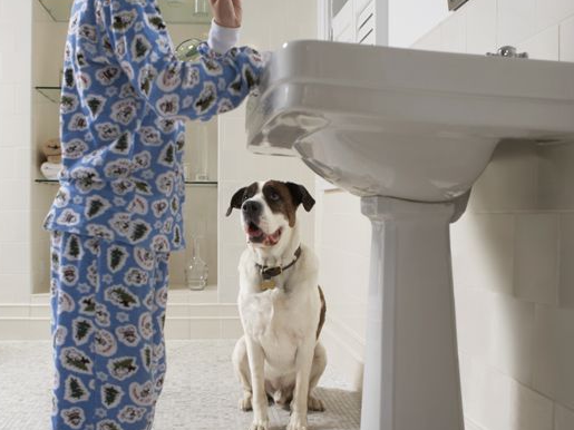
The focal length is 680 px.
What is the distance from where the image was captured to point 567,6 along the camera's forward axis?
3.76ft

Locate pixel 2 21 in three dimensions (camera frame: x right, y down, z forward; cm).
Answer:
(-135, -92, 316)

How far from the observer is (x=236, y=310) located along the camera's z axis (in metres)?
3.30

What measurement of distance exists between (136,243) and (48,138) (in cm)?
261

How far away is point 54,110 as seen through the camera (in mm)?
3512

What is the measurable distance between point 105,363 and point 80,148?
0.35 metres

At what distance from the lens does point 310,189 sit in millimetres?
3356

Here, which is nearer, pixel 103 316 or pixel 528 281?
pixel 103 316

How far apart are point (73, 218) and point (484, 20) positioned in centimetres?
94

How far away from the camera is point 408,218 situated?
45.6 inches

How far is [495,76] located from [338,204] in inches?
74.3

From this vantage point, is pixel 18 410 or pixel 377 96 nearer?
pixel 377 96

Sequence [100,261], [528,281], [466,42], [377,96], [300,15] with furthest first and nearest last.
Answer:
[300,15] > [466,42] > [528,281] > [100,261] > [377,96]

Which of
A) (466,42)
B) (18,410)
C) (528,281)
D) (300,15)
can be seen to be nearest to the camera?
(528,281)

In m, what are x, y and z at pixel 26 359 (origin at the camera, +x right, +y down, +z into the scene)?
(-1.10, 0.61, 2.86)

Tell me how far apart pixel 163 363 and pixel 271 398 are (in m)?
1.17

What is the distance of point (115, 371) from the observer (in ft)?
3.55

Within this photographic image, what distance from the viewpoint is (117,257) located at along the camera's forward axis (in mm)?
1079

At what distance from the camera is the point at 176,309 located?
328 centimetres

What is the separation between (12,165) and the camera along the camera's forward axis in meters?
3.21

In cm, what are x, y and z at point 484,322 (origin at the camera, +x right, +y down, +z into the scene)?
(41, 22, 146)

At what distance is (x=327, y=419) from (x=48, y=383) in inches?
42.1
